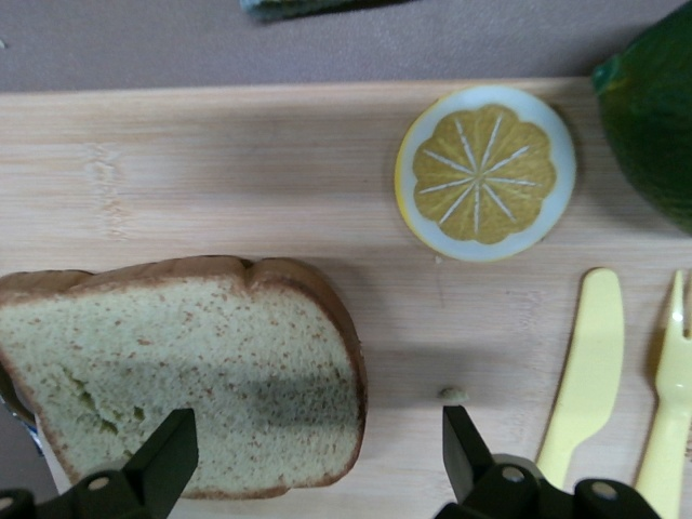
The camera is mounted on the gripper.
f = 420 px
A speaker who always confuses left and right asks for 'the left one' of the yellow knife at pixel 588,369 and the lemon slice at pixel 484,171 in this picture. Which do they actually want, the lemon slice at pixel 484,171 or the yellow knife at pixel 588,369? Answer in JSON.
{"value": "the yellow knife"}
Of the two upright gridlines in a rule-of-thirds overlay, which one, left or right, is more distant from the lemon slice at pixel 484,171? Answer in JSON.
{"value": "left"}
Nudging the yellow knife at pixel 588,369 sideways with fingers on its left side in the camera's view: away from the gripper or toward the gripper? Answer in JSON.
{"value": "away from the gripper"}
